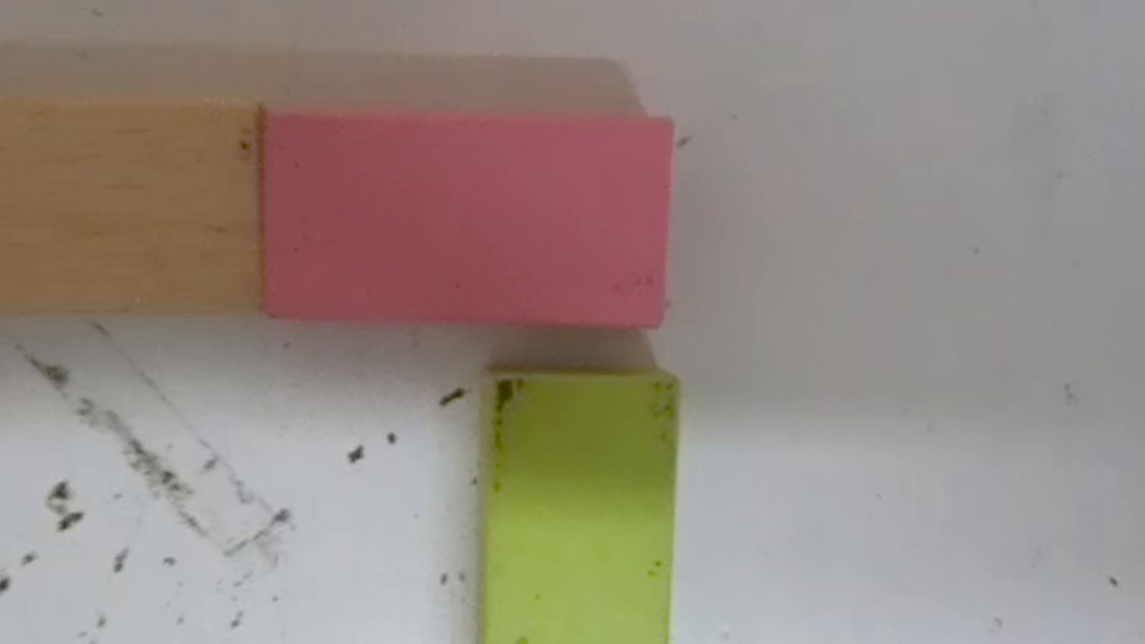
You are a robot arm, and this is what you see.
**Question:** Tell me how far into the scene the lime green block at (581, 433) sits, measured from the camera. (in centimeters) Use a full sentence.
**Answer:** The estimated depth of the lime green block at (581, 433) from the camera is 15.7 centimeters.

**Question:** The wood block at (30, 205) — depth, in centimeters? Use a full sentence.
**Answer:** The wood block at (30, 205) has a depth from the camera of 15.1 centimeters.

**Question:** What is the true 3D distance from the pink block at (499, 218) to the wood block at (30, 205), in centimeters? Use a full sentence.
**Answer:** The distance from the pink block at (499, 218) to the wood block at (30, 205) is 6.8 centimeters.

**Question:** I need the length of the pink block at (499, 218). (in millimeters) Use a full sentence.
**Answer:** The estimated length of the pink block at (499, 218) is 59 millimeters.

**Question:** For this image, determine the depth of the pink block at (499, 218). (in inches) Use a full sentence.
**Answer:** The depth of the pink block at (499, 218) is 6.0 inches.

